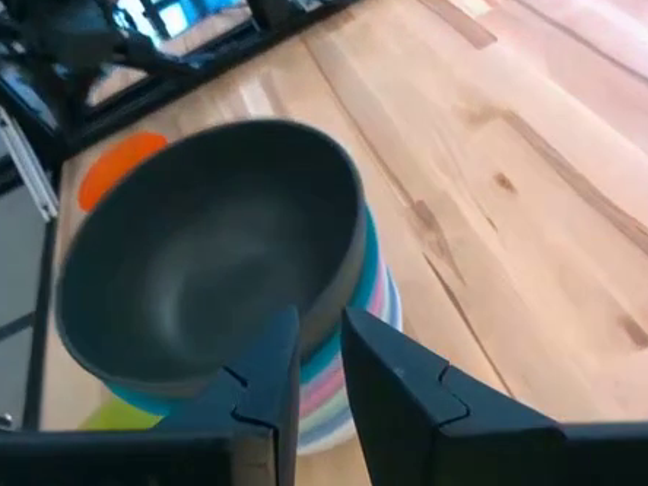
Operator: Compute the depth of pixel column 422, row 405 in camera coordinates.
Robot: 2.6 in.
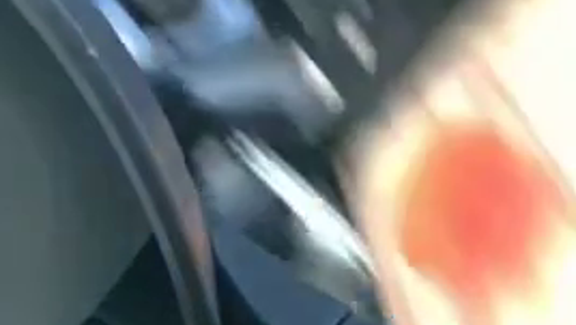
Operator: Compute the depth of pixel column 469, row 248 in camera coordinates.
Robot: 22.4 in.
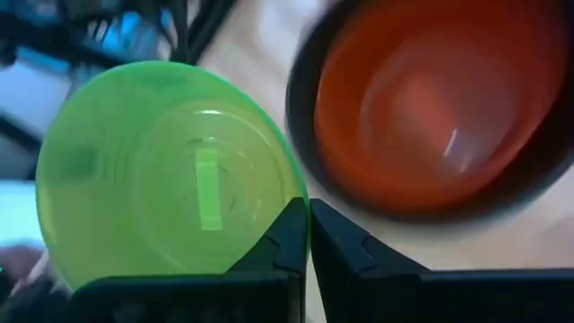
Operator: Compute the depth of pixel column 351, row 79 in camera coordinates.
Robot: 7.5 in.
